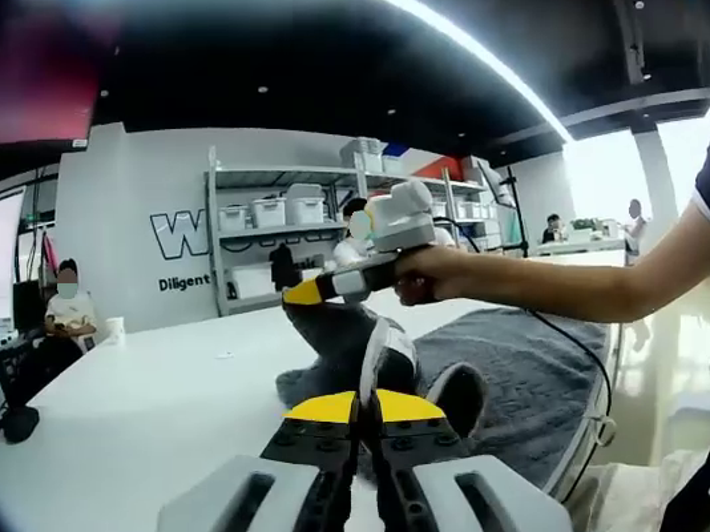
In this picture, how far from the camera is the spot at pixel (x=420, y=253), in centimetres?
29.2 centimetres from the camera.
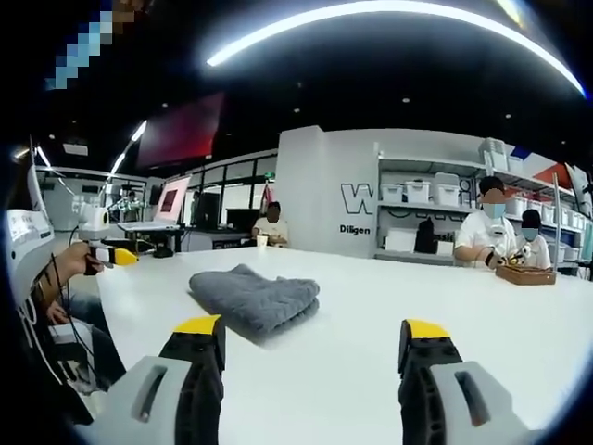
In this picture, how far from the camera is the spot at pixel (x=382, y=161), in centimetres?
227.2 centimetres from the camera.
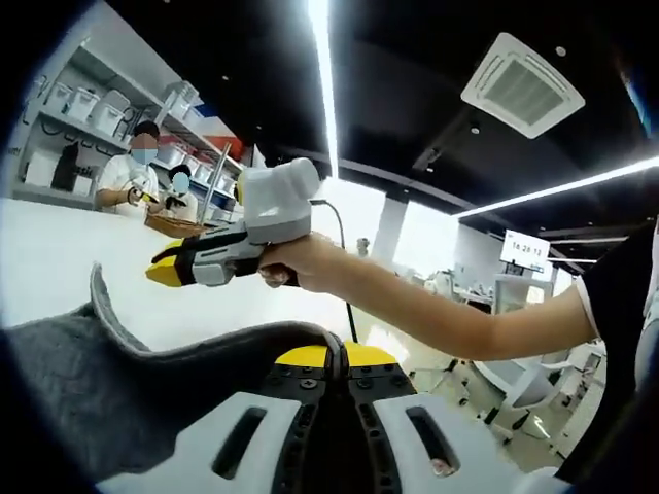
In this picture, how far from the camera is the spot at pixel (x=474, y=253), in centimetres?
484.7 centimetres from the camera.
